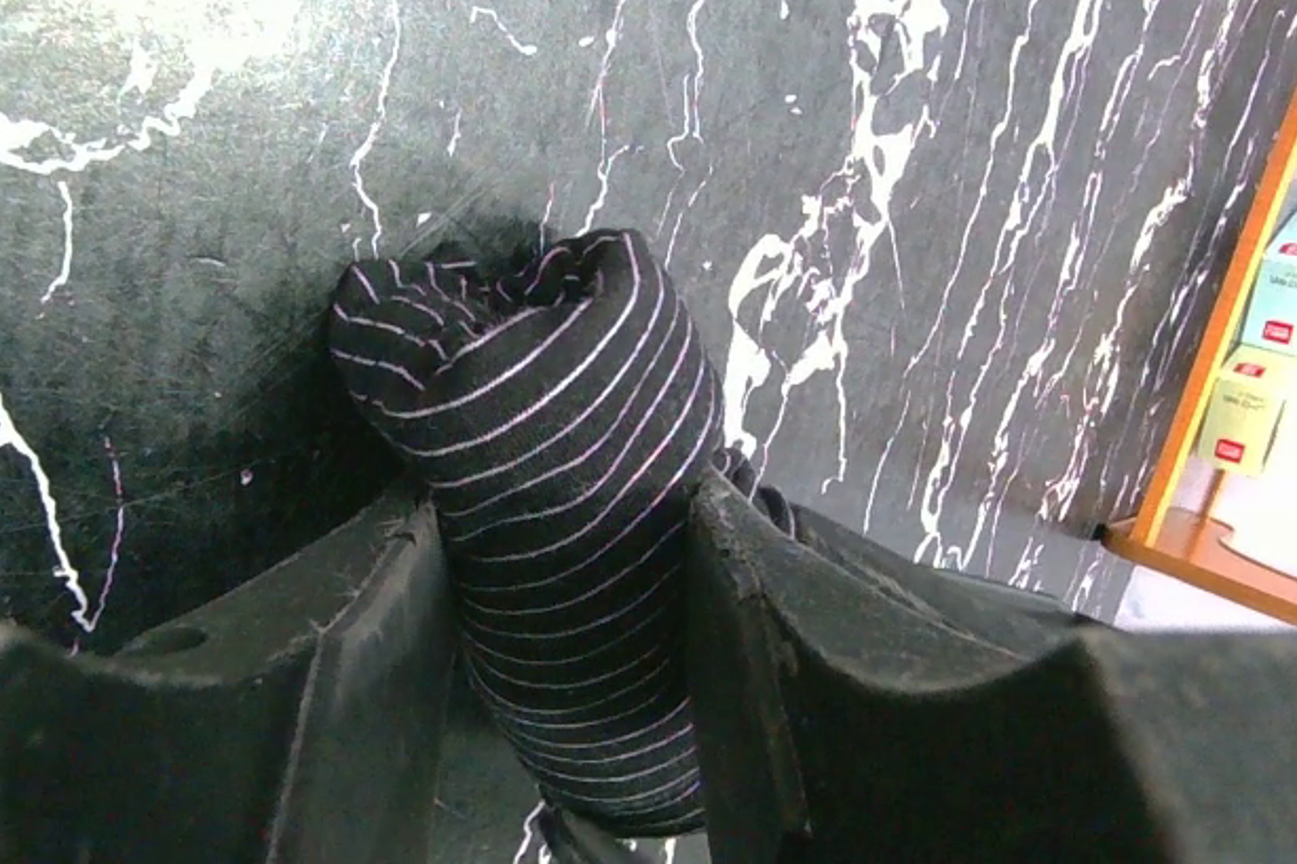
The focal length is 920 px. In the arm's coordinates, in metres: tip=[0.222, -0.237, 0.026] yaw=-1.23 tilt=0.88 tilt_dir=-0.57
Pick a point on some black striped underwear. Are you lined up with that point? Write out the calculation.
Black striped underwear: pixel (531, 377)
Where the gripper would land if lowered straight down: (506, 444)
Error right in the picture: about -0.020 m (measured parallel to the ground, though from here the point appears right of the landing spot)
Error up in the picture: about 0.027 m
Picture right, in the arm's axes = (cos(yaw), sin(yaw)) = (cos(-1.23), sin(-1.23)) = (0.334, -0.942)
Picture up, in the arm's axes = (-sin(yaw), cos(yaw)) = (0.942, 0.334)
Move = error right * picture right + error up * picture up = -0.020 * (0.334, -0.942) + 0.027 * (0.942, 0.334) = (0.019, 0.028) m
Goal = tip + move = (0.222, -0.237) + (0.019, 0.028) = (0.241, -0.209) m
Distance to move = sqrt(0.019^2 + 0.028^2) = 0.034 m
Lined up (within 0.02 m)? 0.034 >= 0.02, so no
